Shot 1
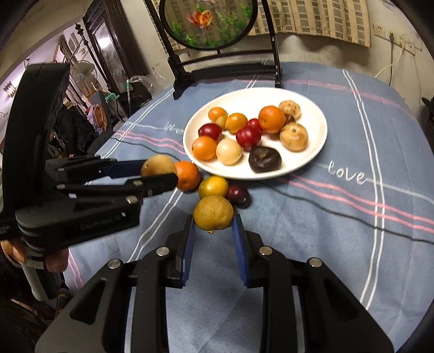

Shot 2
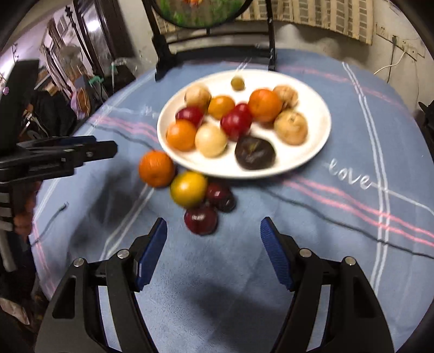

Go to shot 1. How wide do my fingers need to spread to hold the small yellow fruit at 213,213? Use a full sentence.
The real-world width of the small yellow fruit at 213,213 is close to 1.1 inches.
